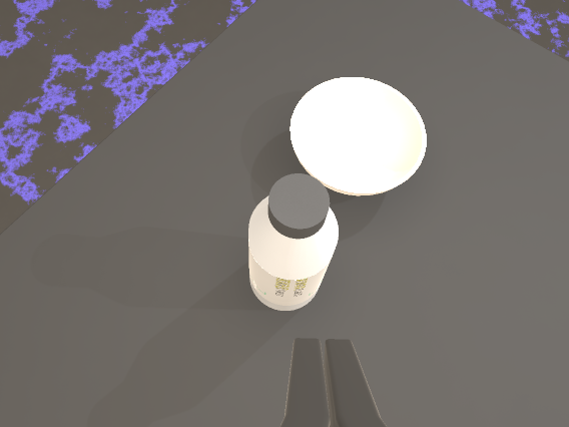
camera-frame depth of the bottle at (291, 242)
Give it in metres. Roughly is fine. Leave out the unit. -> 0.26
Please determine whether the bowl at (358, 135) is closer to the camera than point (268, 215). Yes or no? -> No.
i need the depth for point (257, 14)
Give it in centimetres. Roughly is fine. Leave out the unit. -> 46
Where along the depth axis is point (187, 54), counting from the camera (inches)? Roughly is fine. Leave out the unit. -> 62
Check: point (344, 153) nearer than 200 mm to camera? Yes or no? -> No.
